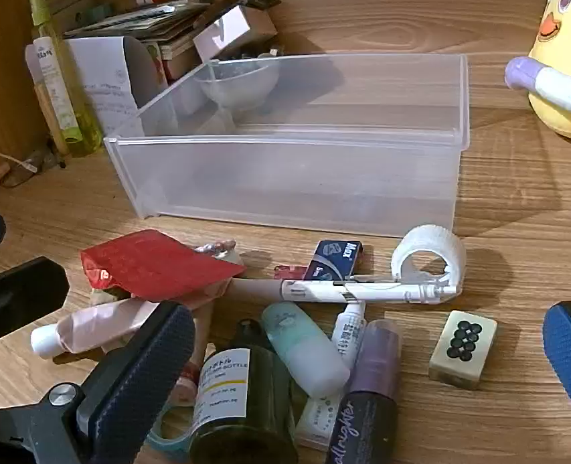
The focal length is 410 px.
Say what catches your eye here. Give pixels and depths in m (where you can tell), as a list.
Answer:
- purple spray bottle (366, 429): 0.147 m
- white tape roll (433, 258)
- red foil pouch (155, 265): 0.221 m
- clear plastic bin (296, 175)
- dark green bottle (242, 409): 0.140 m
- mahjong tile (463, 349): 0.173 m

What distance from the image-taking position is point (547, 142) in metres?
0.306

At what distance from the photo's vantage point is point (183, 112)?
0.369 meters

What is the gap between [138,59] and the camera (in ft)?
1.315

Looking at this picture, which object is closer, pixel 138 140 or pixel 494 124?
pixel 138 140

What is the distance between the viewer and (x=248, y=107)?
16.27 inches

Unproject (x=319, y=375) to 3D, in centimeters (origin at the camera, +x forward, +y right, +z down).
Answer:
(16.9, 1.3, 6.1)

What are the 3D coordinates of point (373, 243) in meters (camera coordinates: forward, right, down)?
(0.262, 0.056, 0.008)

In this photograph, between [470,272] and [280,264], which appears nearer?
[470,272]

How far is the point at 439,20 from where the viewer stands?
0.382 meters

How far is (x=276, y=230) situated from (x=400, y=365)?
0.143m

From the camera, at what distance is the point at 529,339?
0.181 m

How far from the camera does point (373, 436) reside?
145 mm

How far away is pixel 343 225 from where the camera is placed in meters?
0.269

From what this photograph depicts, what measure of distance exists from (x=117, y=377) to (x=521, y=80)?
328 millimetres

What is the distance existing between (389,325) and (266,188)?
0.123 meters

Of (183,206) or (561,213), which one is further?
(183,206)

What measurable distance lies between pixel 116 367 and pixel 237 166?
19.5 centimetres
